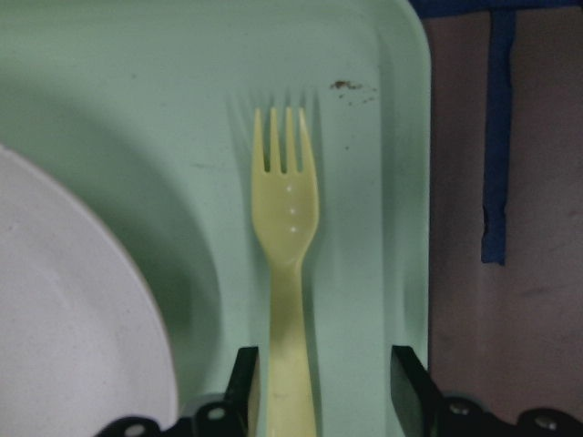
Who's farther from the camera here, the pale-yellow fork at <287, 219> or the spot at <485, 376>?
the spot at <485, 376>
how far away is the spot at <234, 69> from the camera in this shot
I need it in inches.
6.1 inches from the camera.
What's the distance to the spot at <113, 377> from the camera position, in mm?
Its depth is about 176 millimetres.
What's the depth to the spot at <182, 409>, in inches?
Approximately 7.2 inches.
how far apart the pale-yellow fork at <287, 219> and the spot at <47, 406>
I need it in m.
I get 0.128 metres.
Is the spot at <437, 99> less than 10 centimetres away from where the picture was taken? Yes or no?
No
